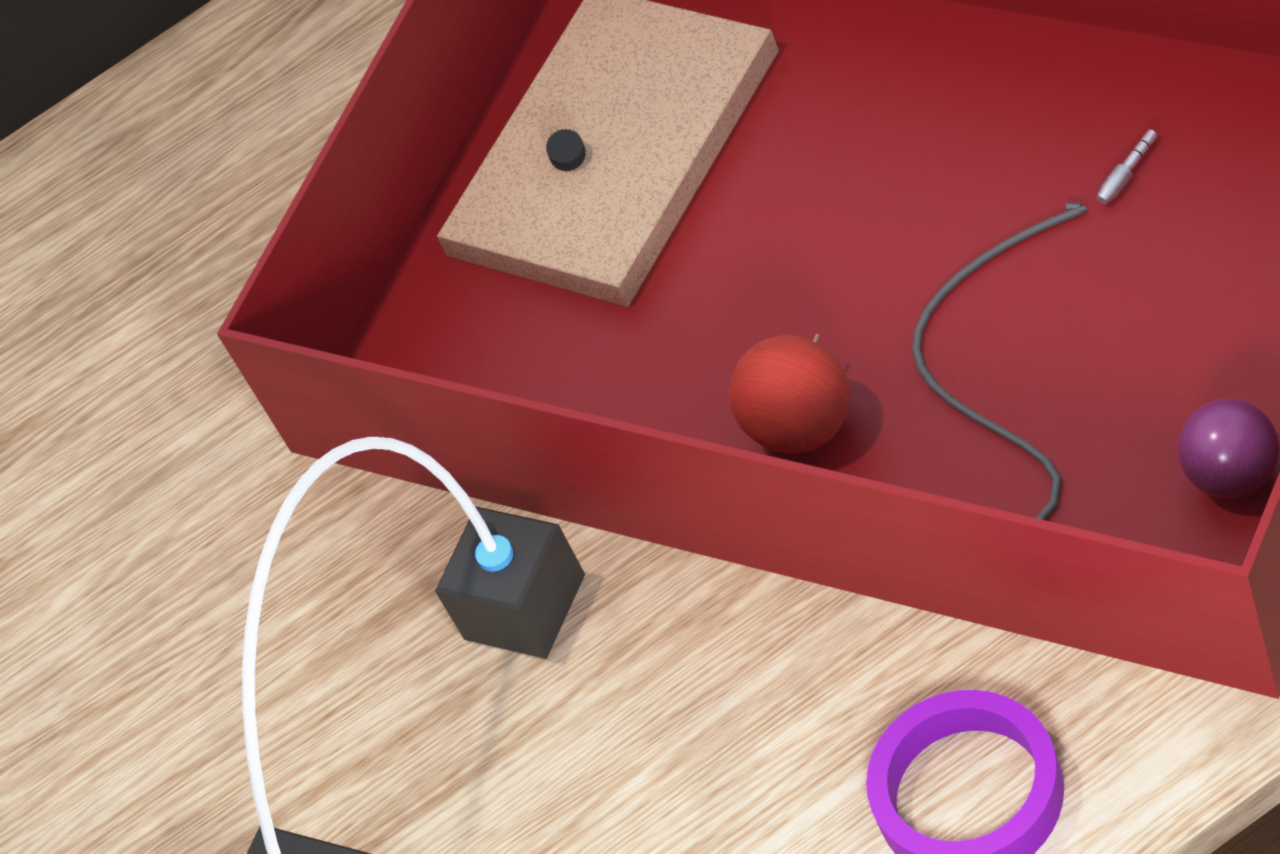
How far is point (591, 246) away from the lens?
2.056m

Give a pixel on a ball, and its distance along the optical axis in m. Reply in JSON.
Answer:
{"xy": [1228, 448], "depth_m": 1.832}

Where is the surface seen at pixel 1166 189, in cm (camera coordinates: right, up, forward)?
(29.5, 13.3, 199.5)

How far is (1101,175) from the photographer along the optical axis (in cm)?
201.2

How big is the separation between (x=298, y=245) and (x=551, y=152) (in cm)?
16.9

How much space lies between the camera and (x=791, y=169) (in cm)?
207.6

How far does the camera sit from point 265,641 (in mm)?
1991

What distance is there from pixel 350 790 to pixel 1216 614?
483 mm

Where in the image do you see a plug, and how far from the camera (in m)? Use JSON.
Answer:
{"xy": [1124, 170], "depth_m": 1.998}

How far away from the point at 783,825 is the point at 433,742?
0.683 feet

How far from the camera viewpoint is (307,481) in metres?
1.767

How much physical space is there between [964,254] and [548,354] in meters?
0.246

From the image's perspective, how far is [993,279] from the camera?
1.992 m

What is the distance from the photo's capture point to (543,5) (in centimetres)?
220.2

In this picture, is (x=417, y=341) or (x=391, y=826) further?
(x=417, y=341)

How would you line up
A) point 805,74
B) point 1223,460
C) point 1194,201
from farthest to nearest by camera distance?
point 805,74, point 1194,201, point 1223,460

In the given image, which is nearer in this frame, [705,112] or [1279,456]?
[1279,456]

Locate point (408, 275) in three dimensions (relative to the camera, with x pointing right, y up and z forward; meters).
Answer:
(-0.137, 0.090, 2.109)

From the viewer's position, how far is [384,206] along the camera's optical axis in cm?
208.9
